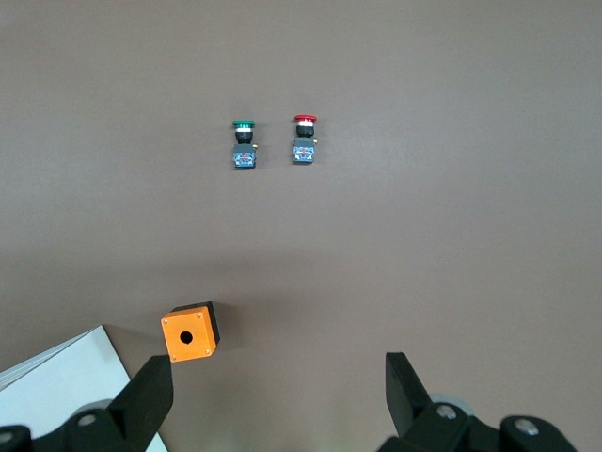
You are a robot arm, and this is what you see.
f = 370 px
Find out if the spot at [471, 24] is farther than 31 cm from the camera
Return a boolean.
true
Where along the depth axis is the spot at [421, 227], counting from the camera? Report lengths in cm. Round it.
65
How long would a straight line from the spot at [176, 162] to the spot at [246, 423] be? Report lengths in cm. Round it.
51
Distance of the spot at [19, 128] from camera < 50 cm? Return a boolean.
false
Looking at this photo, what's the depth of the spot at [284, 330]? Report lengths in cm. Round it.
67
